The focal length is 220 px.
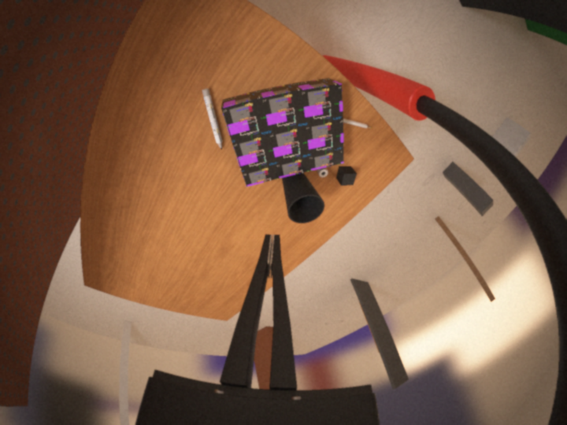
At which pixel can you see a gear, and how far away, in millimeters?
(322, 171), 487 millimeters

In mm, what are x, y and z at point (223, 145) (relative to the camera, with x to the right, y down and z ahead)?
(-120, -132, 421)

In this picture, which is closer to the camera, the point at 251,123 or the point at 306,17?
the point at 251,123

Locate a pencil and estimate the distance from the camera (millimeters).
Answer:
[356, 123], 434 millimeters

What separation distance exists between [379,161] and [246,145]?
1.125 ft

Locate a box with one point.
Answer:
(286, 129)

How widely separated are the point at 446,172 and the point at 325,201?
1.549 m

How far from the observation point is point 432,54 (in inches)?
33.62

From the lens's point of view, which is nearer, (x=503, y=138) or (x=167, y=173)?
(x=167, y=173)

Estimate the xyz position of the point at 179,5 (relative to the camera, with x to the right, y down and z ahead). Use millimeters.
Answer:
(-167, -330, 221)

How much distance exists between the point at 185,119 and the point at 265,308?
249.9 cm

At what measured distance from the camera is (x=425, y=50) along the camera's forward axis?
83.9 cm

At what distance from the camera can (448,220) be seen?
6.833ft

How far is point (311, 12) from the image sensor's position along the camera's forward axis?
0.688 m

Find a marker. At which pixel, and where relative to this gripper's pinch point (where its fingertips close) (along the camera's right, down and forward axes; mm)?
(213, 116), offset (-118, -196, 182)

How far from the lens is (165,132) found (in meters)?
0.371

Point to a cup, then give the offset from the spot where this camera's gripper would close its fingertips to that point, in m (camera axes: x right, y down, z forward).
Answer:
(305, 205), offset (0.055, -0.040, 0.297)

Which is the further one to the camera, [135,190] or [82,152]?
[82,152]

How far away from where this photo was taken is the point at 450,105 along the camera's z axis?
110.1cm

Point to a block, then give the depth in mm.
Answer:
(346, 175), 493 mm

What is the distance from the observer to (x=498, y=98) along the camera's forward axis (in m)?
1.072

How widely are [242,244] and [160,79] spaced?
0.473 m

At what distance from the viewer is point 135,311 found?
2085 millimetres
